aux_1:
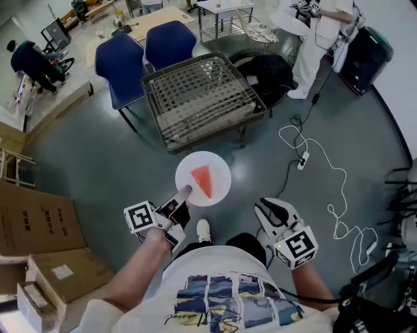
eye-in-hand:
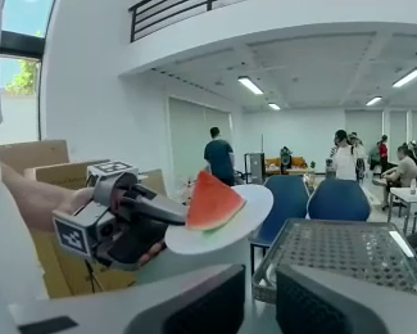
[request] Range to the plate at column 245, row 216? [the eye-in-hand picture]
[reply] around 0.23 meters
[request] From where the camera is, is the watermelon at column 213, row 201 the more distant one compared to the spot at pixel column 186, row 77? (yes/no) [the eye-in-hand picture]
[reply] no
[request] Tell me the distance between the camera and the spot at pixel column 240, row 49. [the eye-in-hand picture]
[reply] around 2.56 meters
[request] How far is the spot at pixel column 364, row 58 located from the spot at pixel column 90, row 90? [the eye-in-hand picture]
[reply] around 4.36 meters
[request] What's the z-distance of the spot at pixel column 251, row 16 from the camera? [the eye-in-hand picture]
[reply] around 1.88 meters
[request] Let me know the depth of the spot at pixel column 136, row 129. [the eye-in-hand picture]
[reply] around 3.46 meters
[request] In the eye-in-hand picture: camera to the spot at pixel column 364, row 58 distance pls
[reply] around 2.30 meters
